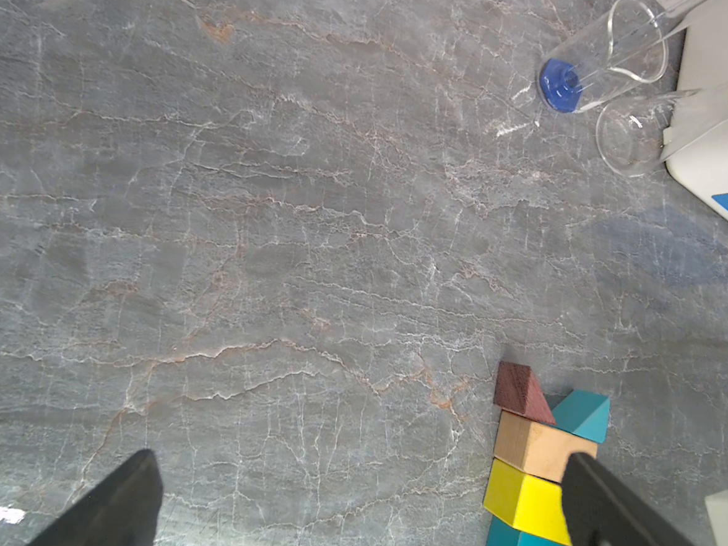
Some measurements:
Along the tool's pointing axis, how far past the tip is the maroon triangle?
Answer:
Around 13.9 cm to go.
How far are the fingers' ends from the cube @ (533,446)?
Answer:
Distance is 20.8 cm.
how far sideways is the maroon triangle from the tool tip
Answer:
Close to 10.5 cm right.
